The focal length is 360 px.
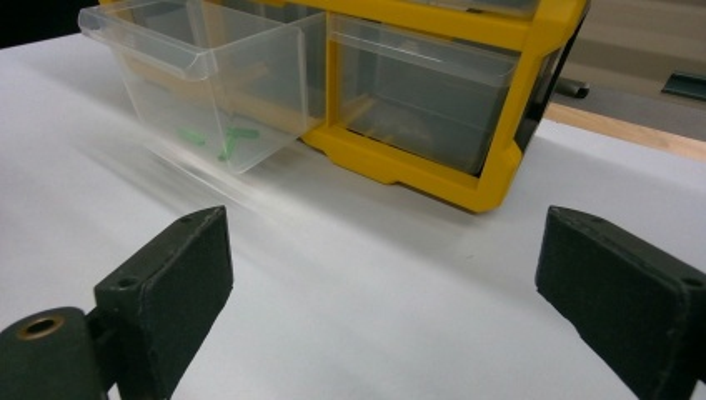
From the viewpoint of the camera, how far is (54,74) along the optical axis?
1.293ft

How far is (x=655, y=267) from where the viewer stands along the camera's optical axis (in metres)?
0.066

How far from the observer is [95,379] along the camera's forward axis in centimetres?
4.8

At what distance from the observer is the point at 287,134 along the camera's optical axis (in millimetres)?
249

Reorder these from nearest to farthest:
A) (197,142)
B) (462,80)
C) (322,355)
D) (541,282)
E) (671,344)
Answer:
(671,344), (541,282), (322,355), (462,80), (197,142)

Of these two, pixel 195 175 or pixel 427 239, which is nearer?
pixel 427 239

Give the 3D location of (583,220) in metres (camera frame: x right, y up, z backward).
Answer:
(0.054, -0.005, -0.084)

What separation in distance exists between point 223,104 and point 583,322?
0.609 feet

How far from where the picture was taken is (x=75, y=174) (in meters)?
0.263

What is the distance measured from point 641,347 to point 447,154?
0.594 feet

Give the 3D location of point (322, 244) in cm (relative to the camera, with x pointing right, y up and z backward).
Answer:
(-1.8, -2.7, -22.0)

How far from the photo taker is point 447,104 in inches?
8.67

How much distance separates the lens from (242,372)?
16.0cm

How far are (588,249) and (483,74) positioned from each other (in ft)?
0.436

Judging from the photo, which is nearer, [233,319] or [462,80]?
[233,319]

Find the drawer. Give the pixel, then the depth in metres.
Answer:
(207, 75), 0.177 metres

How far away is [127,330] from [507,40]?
0.189m

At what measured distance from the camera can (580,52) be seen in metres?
1.081
